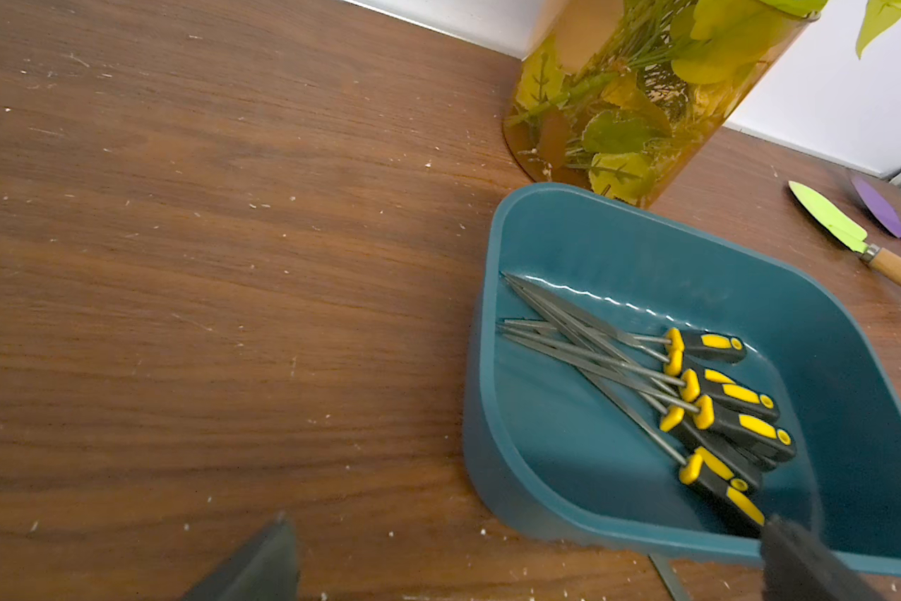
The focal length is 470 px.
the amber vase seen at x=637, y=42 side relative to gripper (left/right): Right.
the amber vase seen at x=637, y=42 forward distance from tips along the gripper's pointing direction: 253mm.
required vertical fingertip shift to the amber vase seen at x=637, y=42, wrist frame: Up 68mm.
